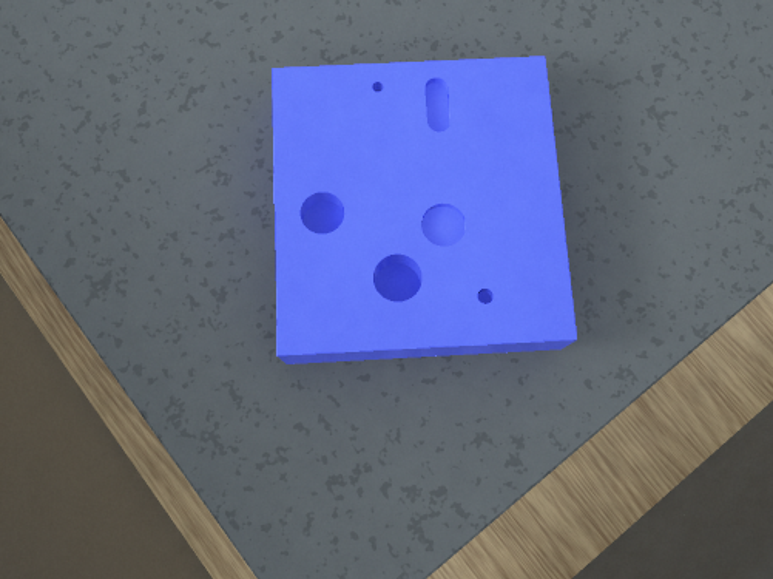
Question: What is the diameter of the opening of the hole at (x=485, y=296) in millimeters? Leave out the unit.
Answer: 11

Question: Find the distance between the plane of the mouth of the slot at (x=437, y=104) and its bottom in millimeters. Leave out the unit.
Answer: 7

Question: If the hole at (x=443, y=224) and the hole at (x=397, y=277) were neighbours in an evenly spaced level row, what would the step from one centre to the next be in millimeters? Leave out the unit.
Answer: 50

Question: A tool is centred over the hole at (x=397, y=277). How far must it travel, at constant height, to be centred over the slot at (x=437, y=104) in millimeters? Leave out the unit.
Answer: 132

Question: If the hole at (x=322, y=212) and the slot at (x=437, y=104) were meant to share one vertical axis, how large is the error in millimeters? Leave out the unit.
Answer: 116

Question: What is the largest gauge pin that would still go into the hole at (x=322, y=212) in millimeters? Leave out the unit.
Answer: 31

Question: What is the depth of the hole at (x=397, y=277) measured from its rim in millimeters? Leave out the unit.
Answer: 25

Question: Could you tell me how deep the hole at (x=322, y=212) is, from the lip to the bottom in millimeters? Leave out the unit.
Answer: 19

